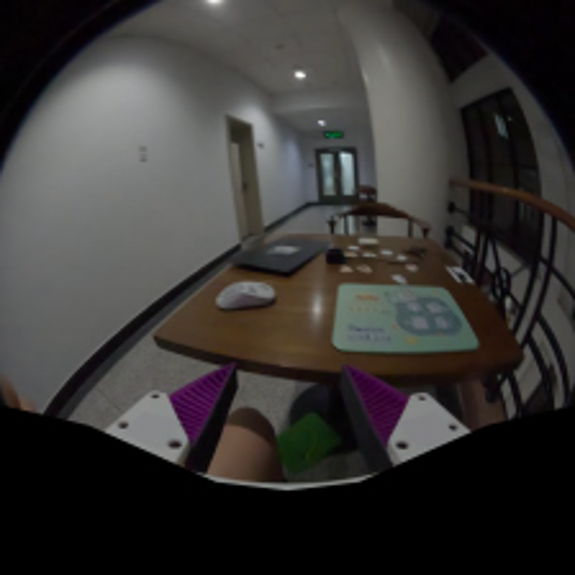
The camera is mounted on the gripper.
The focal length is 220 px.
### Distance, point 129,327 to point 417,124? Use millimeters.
2821 millimeters.

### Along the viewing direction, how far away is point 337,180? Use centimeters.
661.8 centimeters.

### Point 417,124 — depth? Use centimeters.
109.8 centimeters.

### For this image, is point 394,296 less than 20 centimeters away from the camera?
Nope.

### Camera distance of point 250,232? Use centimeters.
411.2 centimeters.

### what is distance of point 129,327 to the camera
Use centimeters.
155.3 centimeters.

